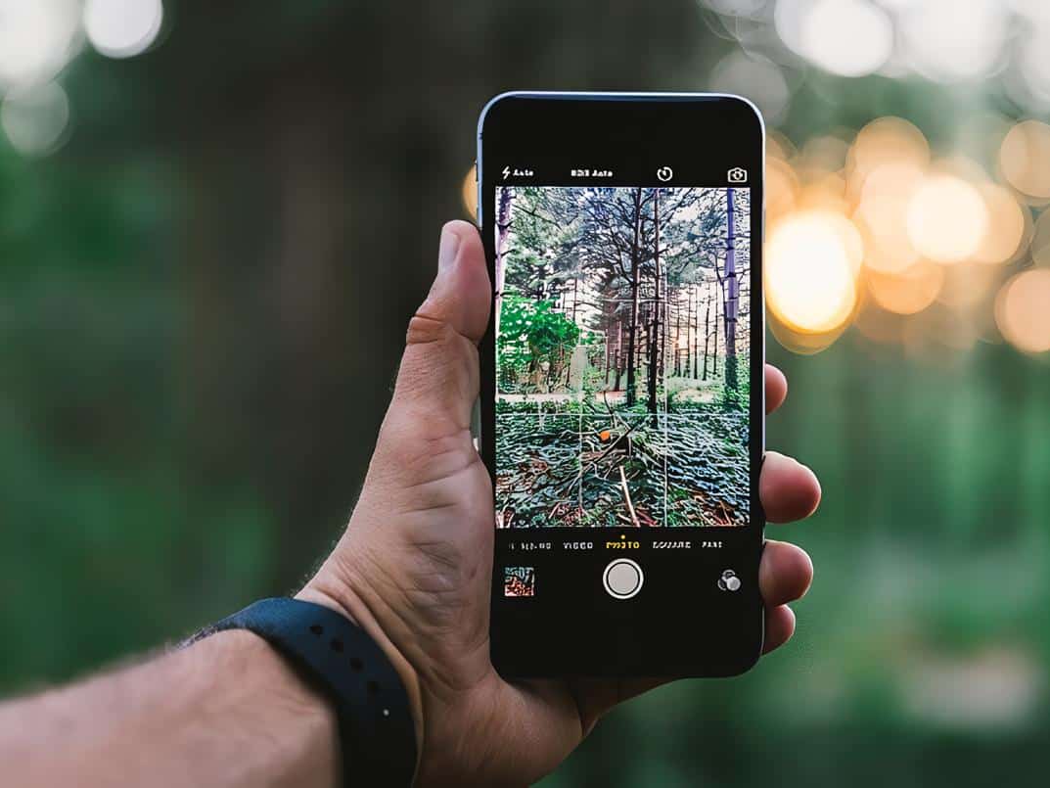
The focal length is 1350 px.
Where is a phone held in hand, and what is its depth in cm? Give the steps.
Location: (625, 381)
Edges: (621, 93), (629, 673)
Span in pixels = sqrt((629 - 621)**2 + (673 - 93)**2) = 580 px
Real span ~ 13.8 cm
Distance from the camera = focal length * real span / span in pixels = 1350 * 13.8 / 580 = 32.1 cm
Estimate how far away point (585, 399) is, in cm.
32.1
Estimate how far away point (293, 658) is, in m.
0.283
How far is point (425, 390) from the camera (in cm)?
31.1
